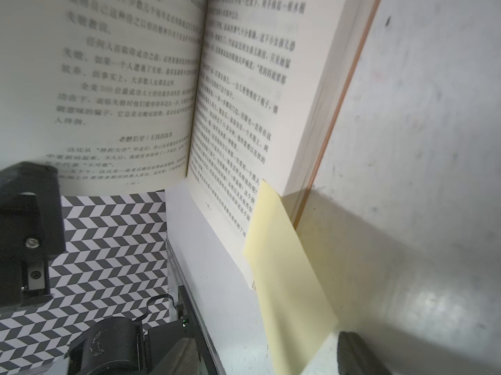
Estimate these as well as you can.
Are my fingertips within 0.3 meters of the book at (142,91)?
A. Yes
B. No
A
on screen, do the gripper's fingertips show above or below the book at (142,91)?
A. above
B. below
B
